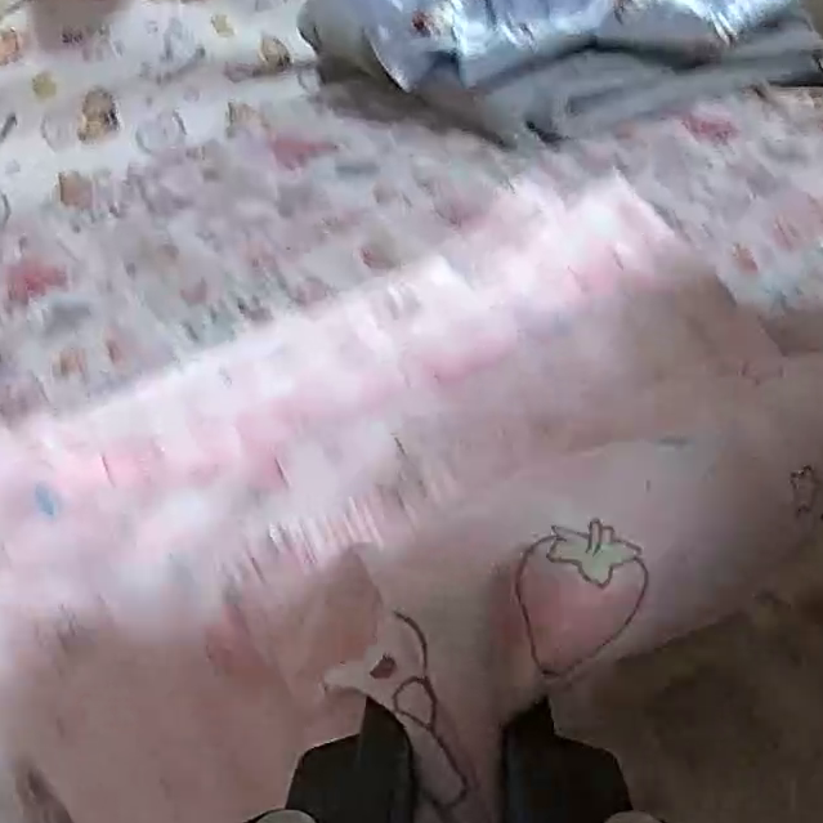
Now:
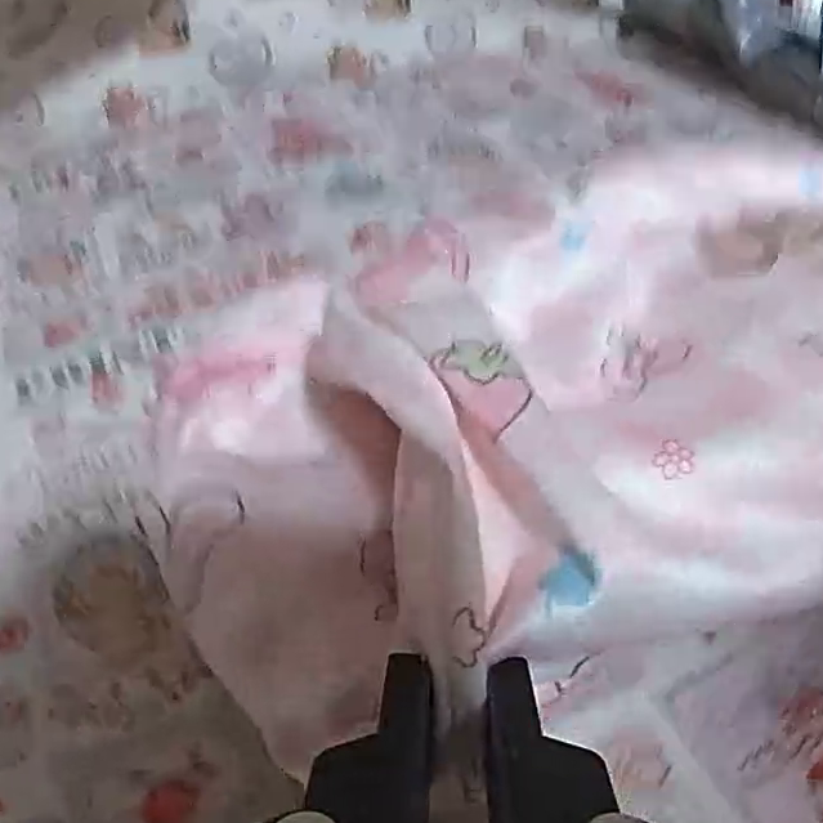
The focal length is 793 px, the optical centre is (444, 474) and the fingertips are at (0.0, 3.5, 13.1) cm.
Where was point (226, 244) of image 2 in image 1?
out of view
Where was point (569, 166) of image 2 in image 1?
[238, 245]
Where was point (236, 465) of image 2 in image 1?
out of view
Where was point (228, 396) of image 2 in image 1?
out of view
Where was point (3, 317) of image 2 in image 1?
out of view
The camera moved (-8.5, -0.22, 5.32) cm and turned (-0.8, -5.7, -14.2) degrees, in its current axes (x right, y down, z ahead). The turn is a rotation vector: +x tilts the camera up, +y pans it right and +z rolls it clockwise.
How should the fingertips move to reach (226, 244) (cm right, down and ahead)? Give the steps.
In image 1: out of view, so can't triangulate
Estimated depth ~ 26.7 cm
Right of the camera ~ -7.8 cm
Down from the camera ~ -8.2 cm
From the fingertips = (right, down, depth) - fingertips = (-7.8, -8.2, 26.7) - (0.0, 3.5, 13.1) = (-7.8, -11.7, 13.6) cm
If I closed now, would that point be between the fingertips? no
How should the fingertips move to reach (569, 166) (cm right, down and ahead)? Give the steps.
In image 1: (238, 245)
Lens distortion: too large to triangulate
Estimated depth ~ 31.2 cm
Right of the camera ~ 5.3 cm
Down from the camera ~ -12.9 cm
From the fingertips = (right, down, depth) - fingertips = (5.3, -12.9, 31.2) - (0.0, 3.5, 13.1) = (5.3, -16.4, 18.1) cm
If I closed now, would that point be between the fingertips? no
